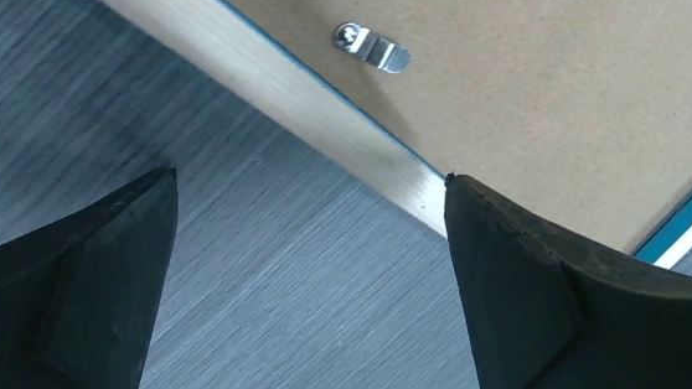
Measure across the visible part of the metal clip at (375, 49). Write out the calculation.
True span ≈ 2.2 cm
Edges: (336, 30), (406, 65)
Span in the image = √((406 − 336)² + (65 − 30)²) = 78 px
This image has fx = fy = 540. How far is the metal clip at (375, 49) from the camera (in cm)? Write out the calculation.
Depth = focal length × true span / span in the image = 540 × 2.2 / 78 = 15.2 cm
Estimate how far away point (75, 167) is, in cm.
14.0
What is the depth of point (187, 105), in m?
0.144
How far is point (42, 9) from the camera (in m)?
0.121
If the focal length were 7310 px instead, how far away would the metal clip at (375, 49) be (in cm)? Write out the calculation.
Depth = focal length × true span / span in the image = 7310 × 2.2 / 78 = 206.2 cm
